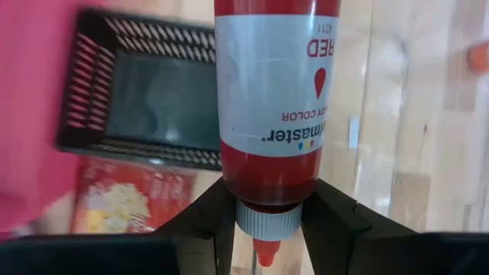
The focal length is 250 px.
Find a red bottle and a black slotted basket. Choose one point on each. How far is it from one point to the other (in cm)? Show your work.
Red bottle: pixel (276, 33), depth ≈ 6.0 cm
Black slotted basket: pixel (140, 109), depth ≈ 24.3 cm
Difference across the image ≈ 11.2 cm
Depth difference = 24.3 − 6.0 = 18.3 cm
Distance = √(difference across the image² + depth difference²) = √(11.2² + 18.3²) = 21.5 cm
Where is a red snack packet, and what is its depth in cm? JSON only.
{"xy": [133, 195], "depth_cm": 23.0}
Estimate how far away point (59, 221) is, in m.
0.23
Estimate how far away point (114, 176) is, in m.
0.23
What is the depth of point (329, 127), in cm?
26.5
